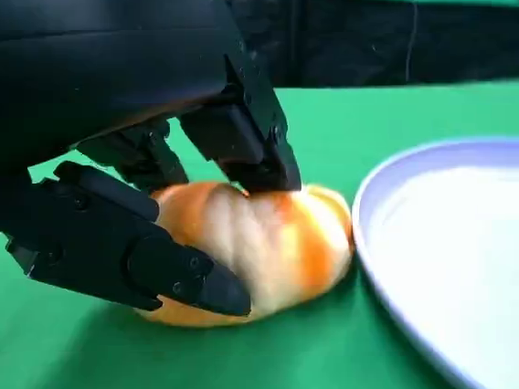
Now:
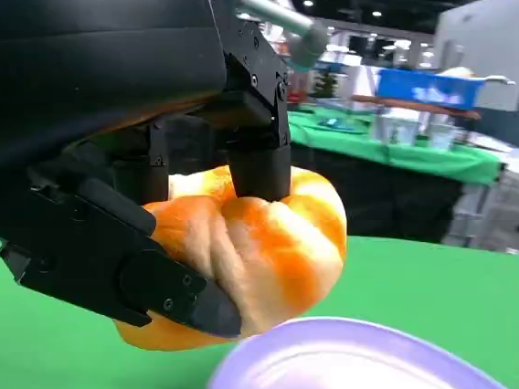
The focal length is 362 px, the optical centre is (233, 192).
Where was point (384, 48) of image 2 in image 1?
out of view
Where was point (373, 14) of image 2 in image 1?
out of view
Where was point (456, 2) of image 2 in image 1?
out of view
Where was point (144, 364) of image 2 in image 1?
hidden
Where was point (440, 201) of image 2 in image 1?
out of view
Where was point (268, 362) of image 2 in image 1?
[412, 188]
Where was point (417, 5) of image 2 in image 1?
out of view
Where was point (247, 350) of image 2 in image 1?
[388, 175]
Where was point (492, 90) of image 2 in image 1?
out of view
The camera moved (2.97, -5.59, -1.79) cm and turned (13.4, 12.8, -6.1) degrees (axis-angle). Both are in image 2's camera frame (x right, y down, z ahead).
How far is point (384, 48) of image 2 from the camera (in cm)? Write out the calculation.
In image 1: out of view, so can't triangulate
Depth by eye: about 504.2 cm
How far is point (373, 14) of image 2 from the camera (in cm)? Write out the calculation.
In image 1: out of view, so can't triangulate
Depth by eye: about 488.0 cm
